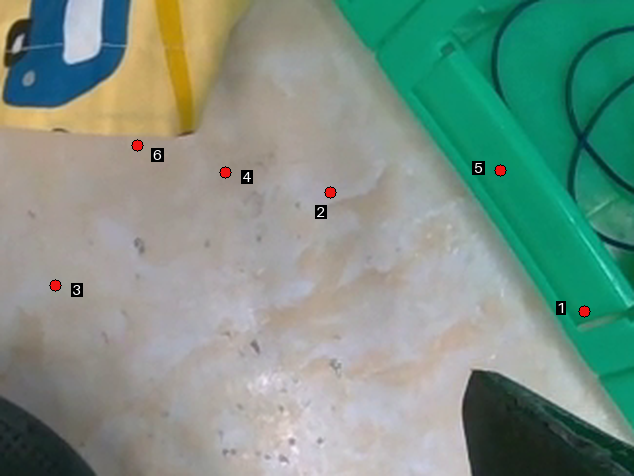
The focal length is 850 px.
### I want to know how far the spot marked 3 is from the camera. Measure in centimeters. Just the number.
31.3

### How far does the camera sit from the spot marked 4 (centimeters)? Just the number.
30.5

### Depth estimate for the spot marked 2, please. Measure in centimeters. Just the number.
30.1

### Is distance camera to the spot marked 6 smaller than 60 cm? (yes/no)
yes

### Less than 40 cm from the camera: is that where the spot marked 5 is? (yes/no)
yes

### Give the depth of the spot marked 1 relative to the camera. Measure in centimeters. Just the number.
25.8

